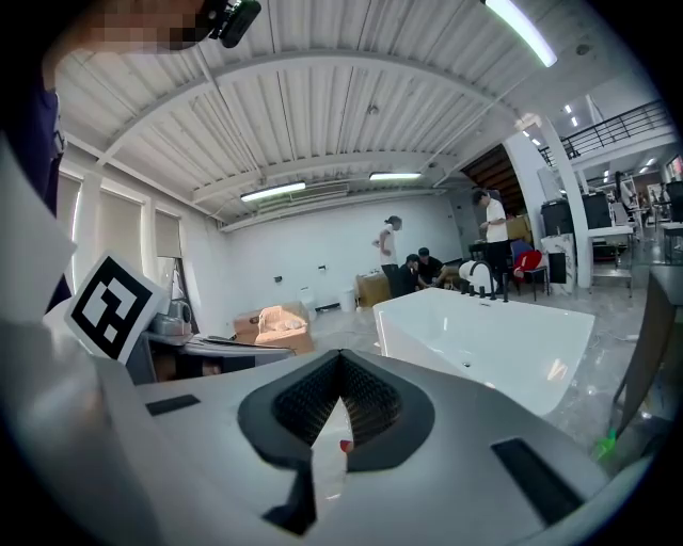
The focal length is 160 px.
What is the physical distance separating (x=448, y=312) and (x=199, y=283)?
3.673 meters

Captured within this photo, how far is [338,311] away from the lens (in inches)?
142.49

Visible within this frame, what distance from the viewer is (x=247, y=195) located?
2431 millimetres

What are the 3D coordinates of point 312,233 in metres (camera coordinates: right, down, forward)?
(-0.693, -0.983, 3.980)

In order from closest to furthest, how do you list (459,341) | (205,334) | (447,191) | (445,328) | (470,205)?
1. (459,341)
2. (445,328)
3. (205,334)
4. (470,205)
5. (447,191)

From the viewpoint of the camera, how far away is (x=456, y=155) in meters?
2.649

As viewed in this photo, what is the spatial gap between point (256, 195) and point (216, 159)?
923 mm

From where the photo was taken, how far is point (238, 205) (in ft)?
10.396

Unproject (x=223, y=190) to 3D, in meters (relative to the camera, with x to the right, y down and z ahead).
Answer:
(-1.931, -1.360, 2.172)

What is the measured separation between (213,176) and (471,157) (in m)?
4.827

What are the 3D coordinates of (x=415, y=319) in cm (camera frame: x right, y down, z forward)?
(76.9, 48.2, 150.1)

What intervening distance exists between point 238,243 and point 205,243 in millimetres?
1037

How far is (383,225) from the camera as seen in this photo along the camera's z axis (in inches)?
165.10

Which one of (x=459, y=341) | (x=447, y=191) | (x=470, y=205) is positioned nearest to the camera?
(x=459, y=341)

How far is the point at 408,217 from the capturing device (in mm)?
4258

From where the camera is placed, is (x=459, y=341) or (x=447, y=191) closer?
(x=459, y=341)

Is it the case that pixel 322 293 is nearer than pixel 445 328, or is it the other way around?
pixel 445 328

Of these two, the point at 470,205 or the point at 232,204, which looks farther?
the point at 470,205

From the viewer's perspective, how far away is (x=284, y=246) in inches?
153.17

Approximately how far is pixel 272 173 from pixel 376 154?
5.977 ft

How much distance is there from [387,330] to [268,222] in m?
3.834

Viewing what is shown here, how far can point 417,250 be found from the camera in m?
4.292

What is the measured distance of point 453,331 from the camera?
4.069 feet
